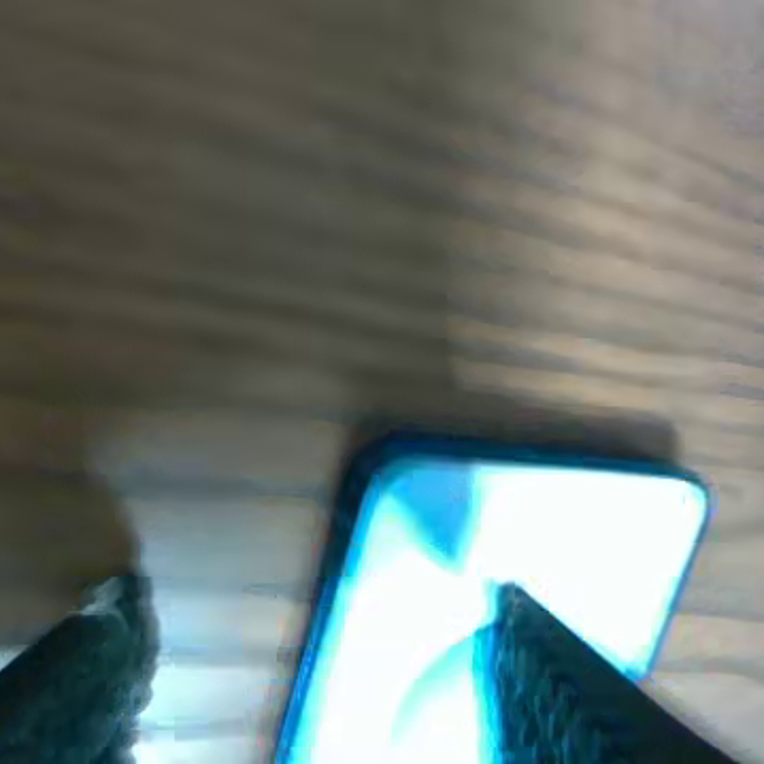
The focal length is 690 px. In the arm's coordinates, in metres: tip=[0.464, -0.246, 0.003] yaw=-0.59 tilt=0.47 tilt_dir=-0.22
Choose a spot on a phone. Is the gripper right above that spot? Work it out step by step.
Phone: pixel (469, 518)
Spot straight below the gripper: (277, 583)
Gap right in the picture ≈ 0.029 m
Gap up in the picture ≈ 0.009 m
Picture right, in the arm's axes = (cos(yaw), sin(yaw)) = (cos(-0.59), sin(-0.59)) = (0.831, -0.556)
Picture up, in the arm's axes = (-sin(yaw), cos(yaw)) = (0.556, 0.831)
Move = gap right × picture right + gap up × picture up = 0.029 × (0.831, -0.556) + 0.009 × (0.556, 0.831) = (0.029, -0.009) m
Target = tip + move = (0.464, -0.246) + (0.029, -0.009) = (0.493, -0.255) m
Distance to move = √(0.029² + (-0.009)²) = 0.030 m
Lined up (within 0.02 m)? 0.030 ≥ 0.02, so no
